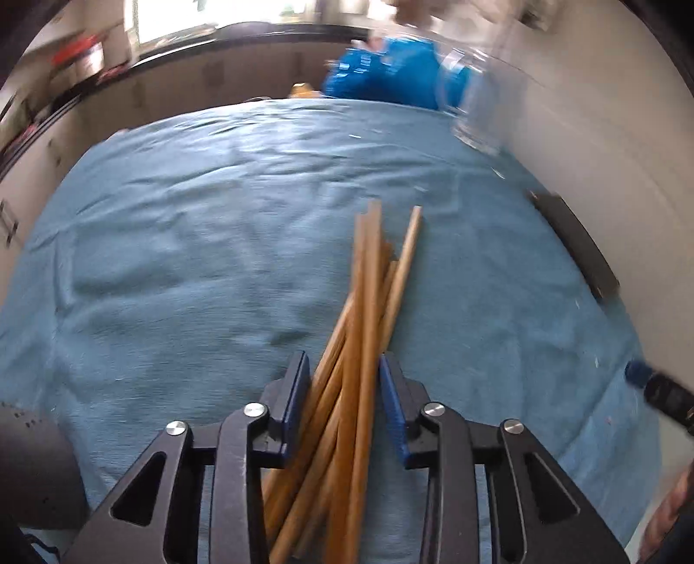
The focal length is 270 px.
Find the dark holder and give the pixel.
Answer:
[35,469]

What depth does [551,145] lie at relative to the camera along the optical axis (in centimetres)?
33.5

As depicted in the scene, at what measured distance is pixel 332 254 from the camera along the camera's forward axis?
167 mm

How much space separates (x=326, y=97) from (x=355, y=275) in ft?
2.16

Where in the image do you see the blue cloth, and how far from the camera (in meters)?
(195, 243), 0.157 meters

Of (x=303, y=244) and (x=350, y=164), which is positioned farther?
(x=350, y=164)

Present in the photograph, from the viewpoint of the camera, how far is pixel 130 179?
19.0 centimetres

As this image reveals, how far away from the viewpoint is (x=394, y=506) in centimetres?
9.3

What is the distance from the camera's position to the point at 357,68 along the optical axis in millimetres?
477

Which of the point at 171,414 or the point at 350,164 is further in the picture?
the point at 350,164

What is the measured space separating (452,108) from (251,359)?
0.41m

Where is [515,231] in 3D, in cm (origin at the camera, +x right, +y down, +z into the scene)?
(16.5, -5.7, 21.6)

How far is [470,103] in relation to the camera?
280 mm

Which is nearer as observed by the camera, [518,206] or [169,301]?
[169,301]

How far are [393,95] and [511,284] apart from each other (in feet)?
1.77

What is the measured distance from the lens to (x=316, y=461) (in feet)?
0.33

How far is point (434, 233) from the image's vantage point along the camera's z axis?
0.630 feet

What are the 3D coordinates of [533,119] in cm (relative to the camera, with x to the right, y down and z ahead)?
(37.7, -34.0, 34.8)

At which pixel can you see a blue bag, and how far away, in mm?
[382, 70], 452 mm

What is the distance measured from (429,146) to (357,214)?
0.18 metres
